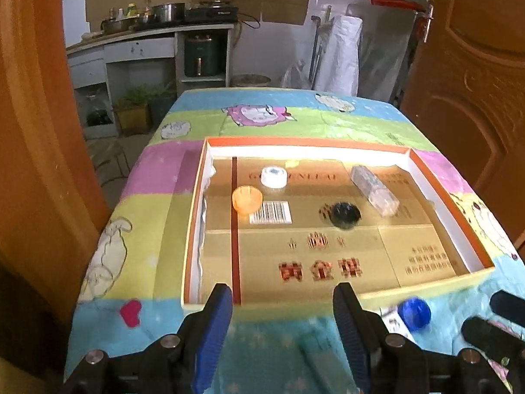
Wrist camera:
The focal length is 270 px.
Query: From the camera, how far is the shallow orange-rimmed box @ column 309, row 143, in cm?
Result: I'd estimate 34.2 centimeters.
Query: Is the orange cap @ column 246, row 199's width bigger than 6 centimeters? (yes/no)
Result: no
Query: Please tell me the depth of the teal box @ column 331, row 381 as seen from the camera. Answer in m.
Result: Maybe 0.162 meters.
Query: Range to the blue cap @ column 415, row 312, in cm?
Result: The blue cap @ column 415, row 312 sits about 19.8 centimeters away.
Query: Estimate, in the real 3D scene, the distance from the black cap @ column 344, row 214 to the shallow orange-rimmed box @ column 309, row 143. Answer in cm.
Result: approx 12.6 centimeters
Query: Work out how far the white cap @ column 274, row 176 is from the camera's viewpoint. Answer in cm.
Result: The depth is 29.7 centimeters.
